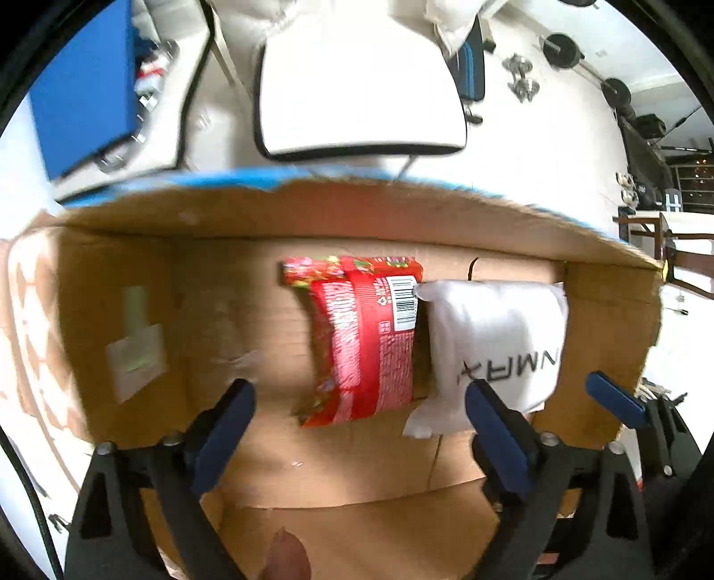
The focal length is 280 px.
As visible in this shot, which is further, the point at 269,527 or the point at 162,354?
the point at 269,527

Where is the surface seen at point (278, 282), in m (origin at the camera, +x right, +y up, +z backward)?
(-0.049, 0.014, -0.162)

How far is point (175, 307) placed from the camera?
149 mm

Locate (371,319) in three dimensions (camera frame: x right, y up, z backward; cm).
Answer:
(0.6, -0.7, -14.0)

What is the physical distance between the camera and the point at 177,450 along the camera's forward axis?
0.06 metres

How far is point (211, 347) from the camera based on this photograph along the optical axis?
161mm

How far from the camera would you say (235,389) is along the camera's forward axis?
98 mm

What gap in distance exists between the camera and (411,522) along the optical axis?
7.13 inches

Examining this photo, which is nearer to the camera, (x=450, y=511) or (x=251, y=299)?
(x=251, y=299)

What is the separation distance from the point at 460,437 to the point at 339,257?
0.19 m

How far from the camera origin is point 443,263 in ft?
0.58

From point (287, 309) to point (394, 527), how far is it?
203mm

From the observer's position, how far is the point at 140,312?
112mm

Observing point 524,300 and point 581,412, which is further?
point 581,412

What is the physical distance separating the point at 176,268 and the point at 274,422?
0.418 ft

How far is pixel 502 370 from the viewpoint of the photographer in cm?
13.2

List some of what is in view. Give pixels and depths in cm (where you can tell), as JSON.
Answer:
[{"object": "white cushion", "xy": [362, 98]}, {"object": "blue board", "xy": [85, 103]}, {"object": "red snack packet", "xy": [366, 339], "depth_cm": 14.0}, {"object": "pale label", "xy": [134, 353], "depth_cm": 10.5}, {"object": "open cardboard box", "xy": [313, 214]}, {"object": "white packet", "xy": [491, 339], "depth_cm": 13.1}]

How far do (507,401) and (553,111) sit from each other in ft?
5.07
